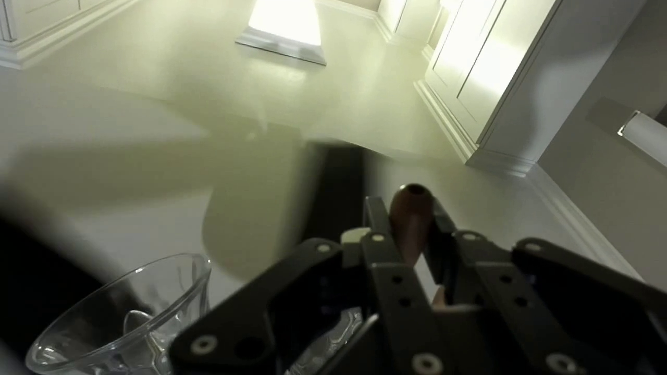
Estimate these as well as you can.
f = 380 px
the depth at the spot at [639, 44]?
Approximately 1.46 m
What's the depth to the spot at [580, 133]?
Approximately 1.64 m
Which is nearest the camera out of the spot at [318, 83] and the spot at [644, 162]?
The spot at [644, 162]
